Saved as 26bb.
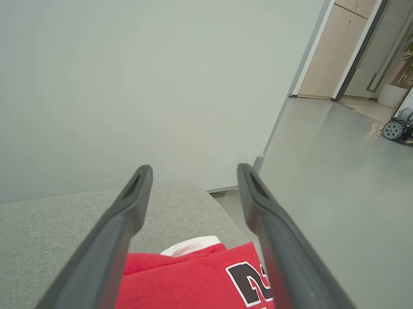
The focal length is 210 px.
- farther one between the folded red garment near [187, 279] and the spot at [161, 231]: The spot at [161, 231].
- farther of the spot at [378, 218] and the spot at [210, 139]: The spot at [378, 218].
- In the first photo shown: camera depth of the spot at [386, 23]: 3.43 m.
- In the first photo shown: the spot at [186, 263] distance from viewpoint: 0.24 m.
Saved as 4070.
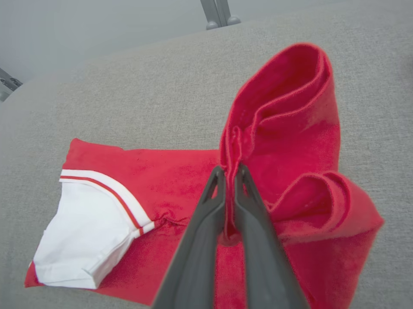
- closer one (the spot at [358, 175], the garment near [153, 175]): The spot at [358, 175].
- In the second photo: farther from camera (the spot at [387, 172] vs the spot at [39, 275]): The spot at [39, 275].
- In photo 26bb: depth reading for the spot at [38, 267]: 0.23 m.
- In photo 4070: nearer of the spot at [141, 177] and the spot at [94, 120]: The spot at [141, 177].
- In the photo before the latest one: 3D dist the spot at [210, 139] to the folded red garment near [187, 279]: 0.57 m.
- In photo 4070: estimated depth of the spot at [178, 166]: 0.23 m.
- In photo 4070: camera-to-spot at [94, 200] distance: 0.24 m.
